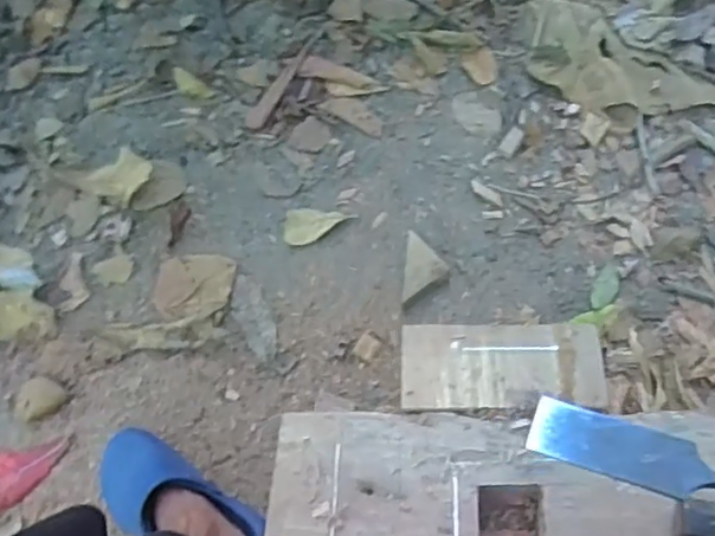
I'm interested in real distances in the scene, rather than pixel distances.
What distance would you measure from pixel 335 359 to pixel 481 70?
1.842ft

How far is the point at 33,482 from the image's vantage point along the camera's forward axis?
3.174ft

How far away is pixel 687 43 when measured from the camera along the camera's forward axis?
3.688 ft

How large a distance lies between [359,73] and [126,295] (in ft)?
1.73

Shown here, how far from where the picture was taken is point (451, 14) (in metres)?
1.24

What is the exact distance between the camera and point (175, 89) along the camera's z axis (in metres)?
1.23

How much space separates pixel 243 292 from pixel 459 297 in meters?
0.32

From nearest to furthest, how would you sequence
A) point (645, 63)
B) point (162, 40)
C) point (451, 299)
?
1. point (451, 299)
2. point (645, 63)
3. point (162, 40)

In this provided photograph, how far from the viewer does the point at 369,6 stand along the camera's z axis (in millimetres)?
1262

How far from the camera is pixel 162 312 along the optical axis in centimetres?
105.1

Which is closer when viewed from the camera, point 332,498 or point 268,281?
point 332,498

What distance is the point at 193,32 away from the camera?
1294 millimetres

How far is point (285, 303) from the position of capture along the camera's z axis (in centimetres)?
105.3

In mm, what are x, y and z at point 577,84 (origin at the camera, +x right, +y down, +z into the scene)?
(363, -304, 1138)

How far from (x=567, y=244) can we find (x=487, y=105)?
0.938ft

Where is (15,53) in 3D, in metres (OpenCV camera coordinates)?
(-0.603, -0.380, 1.308)

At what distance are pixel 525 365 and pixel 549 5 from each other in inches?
33.54

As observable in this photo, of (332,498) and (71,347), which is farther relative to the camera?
(71,347)

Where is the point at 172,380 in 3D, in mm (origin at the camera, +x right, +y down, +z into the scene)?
(-258, 158, 1012)

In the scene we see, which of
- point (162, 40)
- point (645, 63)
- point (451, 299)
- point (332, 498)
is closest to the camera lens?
point (332, 498)

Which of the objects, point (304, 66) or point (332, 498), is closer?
point (332, 498)

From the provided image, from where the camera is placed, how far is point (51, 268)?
1100 millimetres

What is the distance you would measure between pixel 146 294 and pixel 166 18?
549 millimetres
